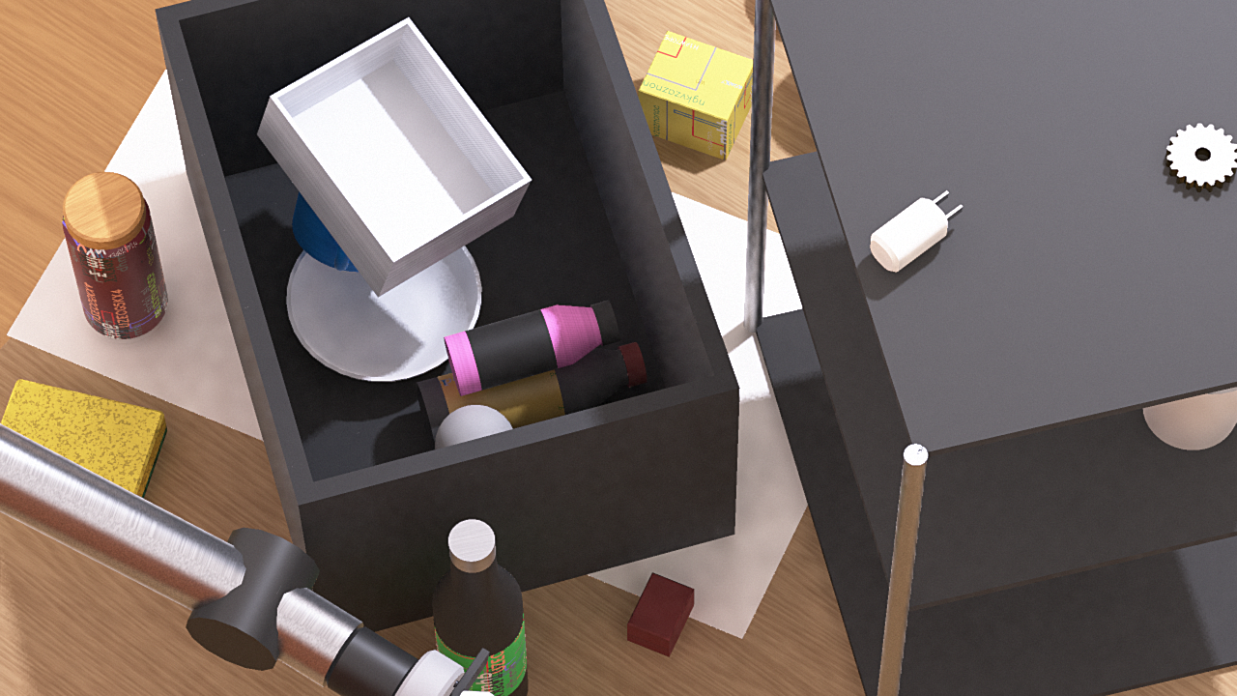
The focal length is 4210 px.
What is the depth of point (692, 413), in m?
2.78
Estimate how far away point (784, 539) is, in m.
2.96
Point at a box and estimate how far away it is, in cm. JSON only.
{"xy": [697, 95], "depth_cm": 307.1}
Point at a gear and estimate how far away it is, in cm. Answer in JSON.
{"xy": [1207, 147], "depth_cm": 258.6}
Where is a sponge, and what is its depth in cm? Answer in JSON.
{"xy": [90, 431], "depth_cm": 297.9}
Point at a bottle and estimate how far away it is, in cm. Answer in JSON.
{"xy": [528, 344], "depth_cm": 292.6}
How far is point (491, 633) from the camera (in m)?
2.77
